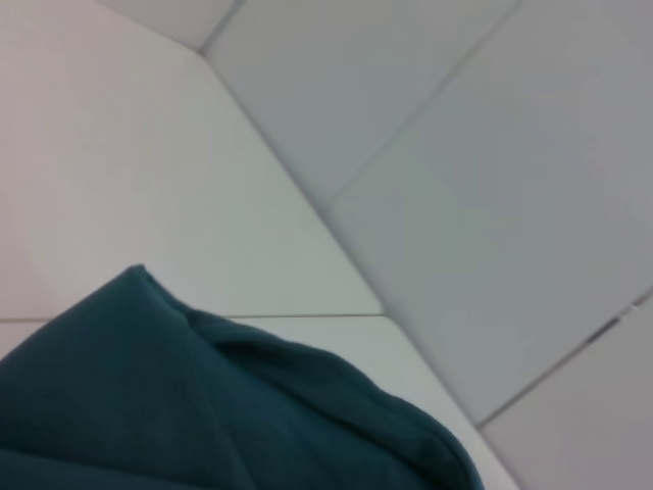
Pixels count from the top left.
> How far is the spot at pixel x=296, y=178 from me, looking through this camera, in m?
0.993 metres
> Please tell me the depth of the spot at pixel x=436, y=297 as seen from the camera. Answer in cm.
84.6 centimetres
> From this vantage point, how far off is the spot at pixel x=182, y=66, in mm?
998 millimetres
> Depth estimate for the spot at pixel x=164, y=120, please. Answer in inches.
31.3 inches
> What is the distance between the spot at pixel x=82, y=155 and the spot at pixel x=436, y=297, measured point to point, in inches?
19.0 inches
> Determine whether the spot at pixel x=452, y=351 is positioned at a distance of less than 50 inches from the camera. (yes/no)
yes
